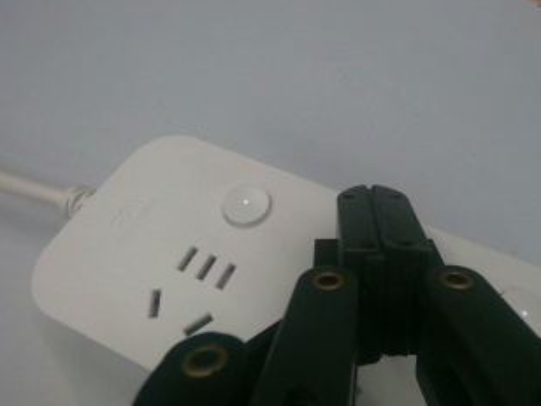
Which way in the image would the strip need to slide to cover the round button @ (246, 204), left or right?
right
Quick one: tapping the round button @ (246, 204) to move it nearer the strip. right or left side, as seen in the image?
right
